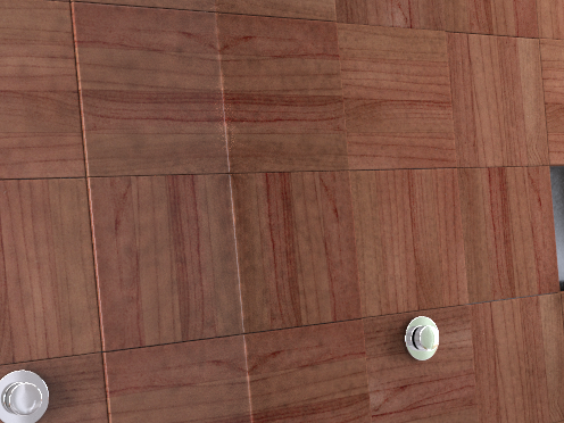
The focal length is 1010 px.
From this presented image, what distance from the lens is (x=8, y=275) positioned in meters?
1.75

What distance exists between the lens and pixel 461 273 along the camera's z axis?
4.78 ft

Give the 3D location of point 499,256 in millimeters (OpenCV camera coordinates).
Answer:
(302, 62, 1390)

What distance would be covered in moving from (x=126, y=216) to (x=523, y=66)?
2.72ft

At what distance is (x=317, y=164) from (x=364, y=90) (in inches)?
7.0

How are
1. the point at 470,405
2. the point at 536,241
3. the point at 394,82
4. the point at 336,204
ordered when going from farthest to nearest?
the point at 336,204 > the point at 394,82 > the point at 470,405 > the point at 536,241

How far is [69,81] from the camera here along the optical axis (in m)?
1.85

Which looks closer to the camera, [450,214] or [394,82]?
[450,214]

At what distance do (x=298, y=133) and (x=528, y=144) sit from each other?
0.55 metres

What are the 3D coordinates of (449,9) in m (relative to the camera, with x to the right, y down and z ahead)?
(0.24, -0.29, 1.46)

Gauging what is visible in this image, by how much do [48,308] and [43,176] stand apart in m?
0.23

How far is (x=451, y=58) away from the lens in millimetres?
1457

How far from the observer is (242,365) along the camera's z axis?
6.47 ft

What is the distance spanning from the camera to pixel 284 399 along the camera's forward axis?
1870 mm

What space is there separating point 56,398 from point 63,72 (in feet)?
1.91

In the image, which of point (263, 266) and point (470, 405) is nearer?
point (470, 405)

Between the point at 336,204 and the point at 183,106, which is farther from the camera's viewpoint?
the point at 183,106

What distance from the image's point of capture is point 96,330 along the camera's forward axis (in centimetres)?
182

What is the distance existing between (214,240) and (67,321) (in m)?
0.33

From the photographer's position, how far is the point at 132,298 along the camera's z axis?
6.11ft

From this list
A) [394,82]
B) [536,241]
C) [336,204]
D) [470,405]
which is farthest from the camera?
[336,204]

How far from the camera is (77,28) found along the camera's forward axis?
186 cm

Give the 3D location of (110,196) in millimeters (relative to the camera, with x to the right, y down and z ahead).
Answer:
(-312, -27, 1859)
